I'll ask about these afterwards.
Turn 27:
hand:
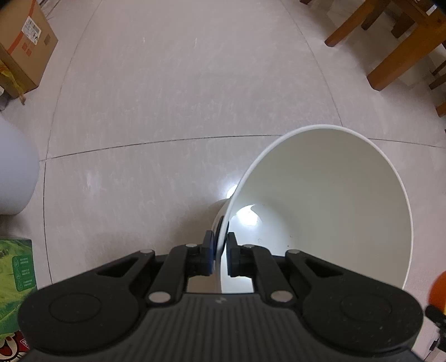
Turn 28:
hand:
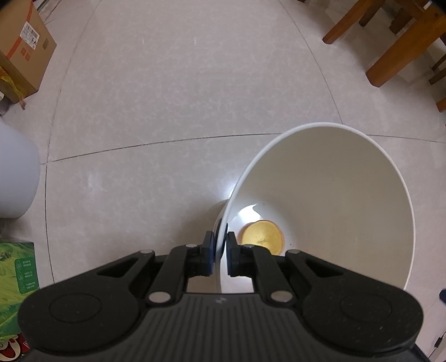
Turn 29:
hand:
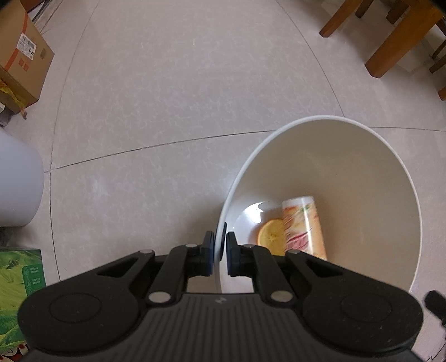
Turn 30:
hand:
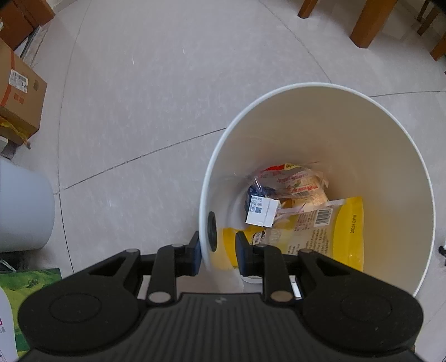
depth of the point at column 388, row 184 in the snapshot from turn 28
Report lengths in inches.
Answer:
7.0
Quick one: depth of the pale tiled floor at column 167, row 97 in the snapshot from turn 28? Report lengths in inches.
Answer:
16.8
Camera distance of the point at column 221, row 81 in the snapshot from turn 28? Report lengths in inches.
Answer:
17.6
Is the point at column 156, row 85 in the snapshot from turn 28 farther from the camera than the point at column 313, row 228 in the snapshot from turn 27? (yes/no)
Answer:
yes
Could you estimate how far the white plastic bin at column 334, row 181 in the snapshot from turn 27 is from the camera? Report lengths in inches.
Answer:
8.7
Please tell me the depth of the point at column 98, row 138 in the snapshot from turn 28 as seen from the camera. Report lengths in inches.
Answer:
15.5
